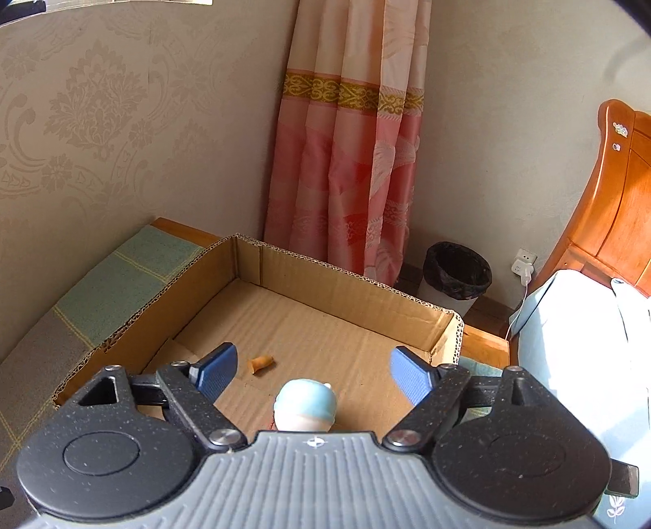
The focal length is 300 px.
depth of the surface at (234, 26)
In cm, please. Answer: 38.6 centimeters
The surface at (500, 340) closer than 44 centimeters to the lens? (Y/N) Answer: Y
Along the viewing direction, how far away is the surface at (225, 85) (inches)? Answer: 18.0 inches
